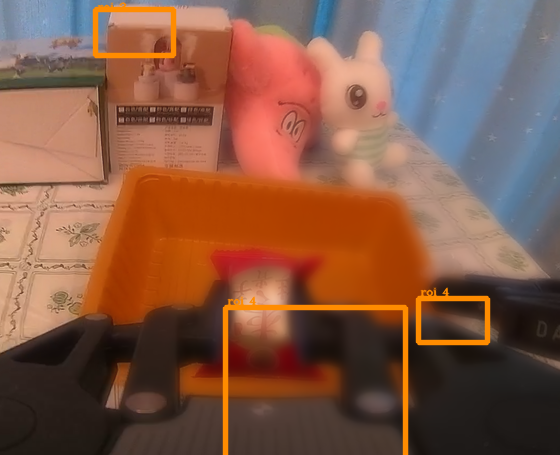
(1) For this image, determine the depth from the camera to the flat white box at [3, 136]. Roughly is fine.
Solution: 0.34 meters
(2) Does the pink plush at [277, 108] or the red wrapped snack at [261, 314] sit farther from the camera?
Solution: The pink plush
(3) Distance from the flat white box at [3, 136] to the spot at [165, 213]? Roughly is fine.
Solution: 0.21 meters
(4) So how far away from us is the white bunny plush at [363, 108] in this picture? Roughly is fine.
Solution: 0.45 meters
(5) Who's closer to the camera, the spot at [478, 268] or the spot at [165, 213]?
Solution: The spot at [165, 213]
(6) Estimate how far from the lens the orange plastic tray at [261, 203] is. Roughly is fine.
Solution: 0.37 meters
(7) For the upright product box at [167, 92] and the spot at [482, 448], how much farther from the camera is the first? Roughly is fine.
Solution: 0.35 meters
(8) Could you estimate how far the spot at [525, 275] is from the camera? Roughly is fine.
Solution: 0.44 meters
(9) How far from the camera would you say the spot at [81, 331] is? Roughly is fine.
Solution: 0.08 meters
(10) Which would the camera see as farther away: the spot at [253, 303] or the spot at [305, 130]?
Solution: The spot at [305, 130]
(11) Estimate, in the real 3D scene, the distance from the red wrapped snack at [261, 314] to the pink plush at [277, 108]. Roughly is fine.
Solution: 0.38 meters
